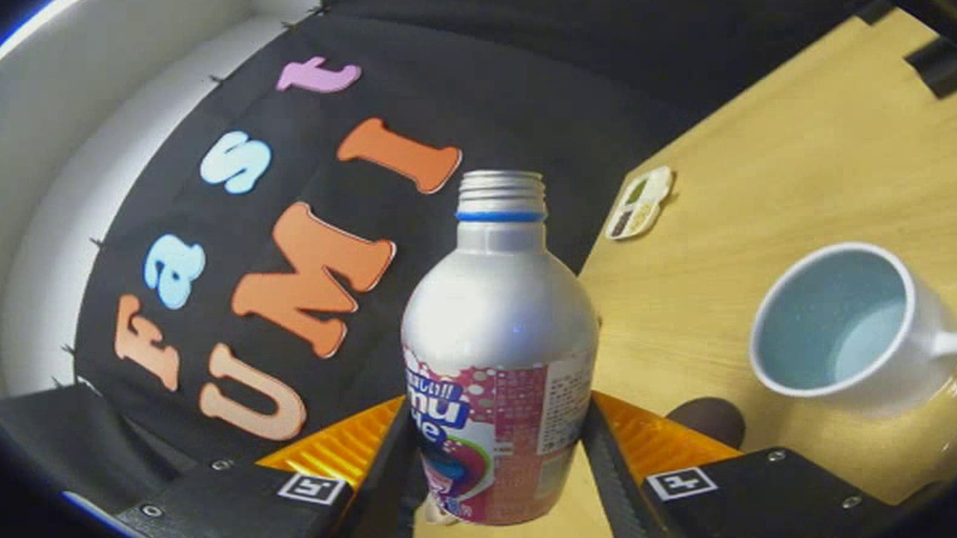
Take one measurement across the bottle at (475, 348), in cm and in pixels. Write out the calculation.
Actual span ≈ 5.7 cm
Endpoints: (402, 348), (596, 348)
Span in the image = 596 - 402 = 194 px
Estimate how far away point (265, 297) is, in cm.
68.0
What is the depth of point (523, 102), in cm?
71.4
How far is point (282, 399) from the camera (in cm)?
67.5
